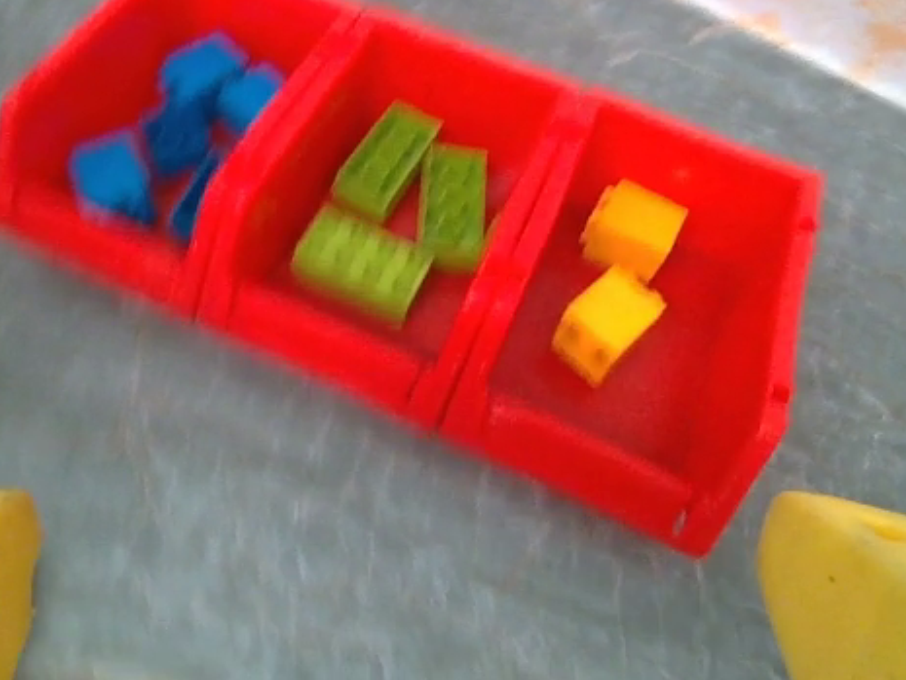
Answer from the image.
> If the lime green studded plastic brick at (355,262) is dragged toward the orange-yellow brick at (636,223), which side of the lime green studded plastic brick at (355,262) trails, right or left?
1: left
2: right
1
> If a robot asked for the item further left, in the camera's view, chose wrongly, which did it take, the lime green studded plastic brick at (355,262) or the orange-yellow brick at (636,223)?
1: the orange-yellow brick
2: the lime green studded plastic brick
1
